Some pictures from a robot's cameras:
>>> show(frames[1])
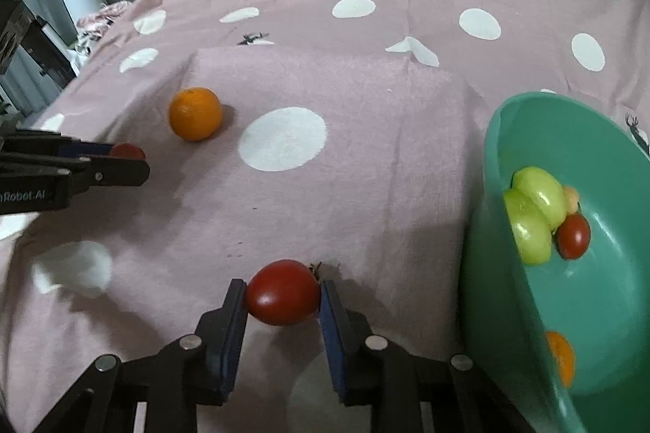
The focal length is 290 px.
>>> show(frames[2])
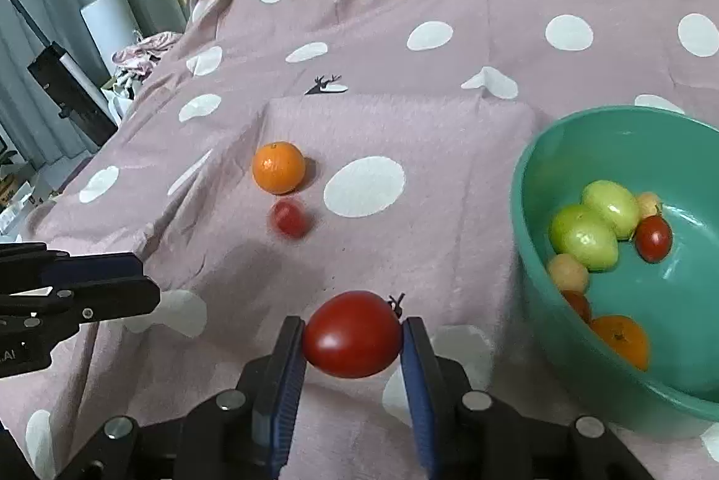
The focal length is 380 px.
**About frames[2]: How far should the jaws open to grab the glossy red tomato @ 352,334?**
3.0 centimetres

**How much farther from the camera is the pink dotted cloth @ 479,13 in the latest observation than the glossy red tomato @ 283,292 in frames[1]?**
36.0 centimetres

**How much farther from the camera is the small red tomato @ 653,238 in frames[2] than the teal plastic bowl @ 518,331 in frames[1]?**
13.3 centimetres

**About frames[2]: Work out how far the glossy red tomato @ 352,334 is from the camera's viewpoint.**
10.7 centimetres

